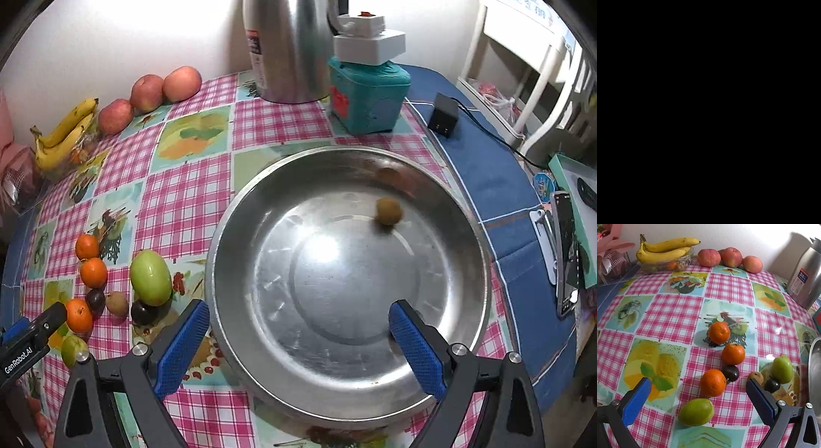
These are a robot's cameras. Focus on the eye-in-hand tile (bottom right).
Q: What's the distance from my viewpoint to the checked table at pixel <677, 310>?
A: 23.3 cm
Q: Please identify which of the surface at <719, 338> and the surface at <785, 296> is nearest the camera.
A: the surface at <719, 338>
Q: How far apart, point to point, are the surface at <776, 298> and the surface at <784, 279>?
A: 20.2 cm
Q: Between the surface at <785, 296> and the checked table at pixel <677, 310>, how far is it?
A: 33.9 cm
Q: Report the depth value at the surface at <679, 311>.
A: 23.3 cm
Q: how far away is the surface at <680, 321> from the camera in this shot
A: 22.0 cm
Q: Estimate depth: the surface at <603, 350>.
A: 17.3 cm
